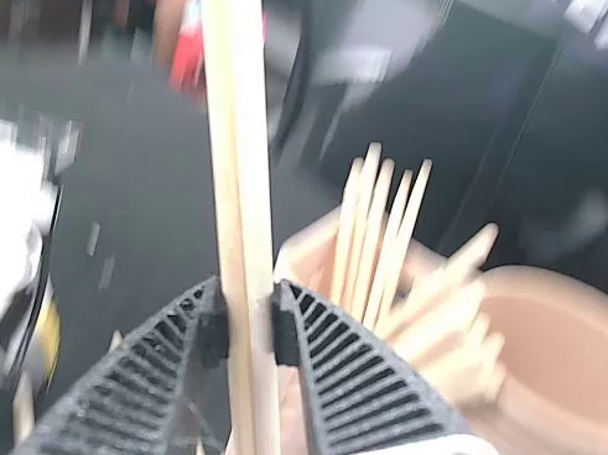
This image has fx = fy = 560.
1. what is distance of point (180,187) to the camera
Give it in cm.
50.1
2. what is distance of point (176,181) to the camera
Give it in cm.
50.8
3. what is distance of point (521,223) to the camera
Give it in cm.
79.1
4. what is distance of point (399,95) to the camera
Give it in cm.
72.5
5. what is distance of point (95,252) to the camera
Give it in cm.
40.8
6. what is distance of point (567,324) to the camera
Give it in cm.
23.5
